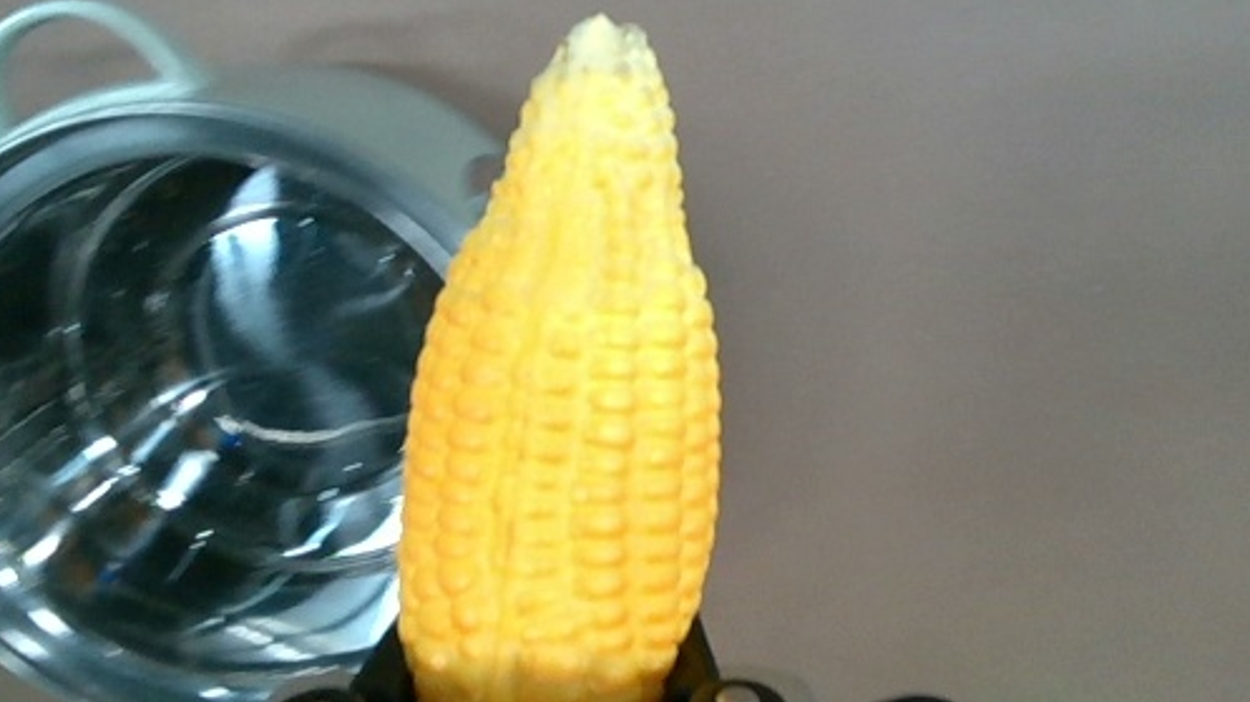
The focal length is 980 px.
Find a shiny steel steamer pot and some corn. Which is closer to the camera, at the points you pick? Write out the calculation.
Shiny steel steamer pot: at (144, 333), depth ≈ 41.8 cm
Corn: at (564, 403), depth ≈ 11.8 cm
Depths: 11.8 < 41.8
Closer to the camera: corn
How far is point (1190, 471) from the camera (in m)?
0.464
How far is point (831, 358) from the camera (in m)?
0.453
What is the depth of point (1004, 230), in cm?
43.5
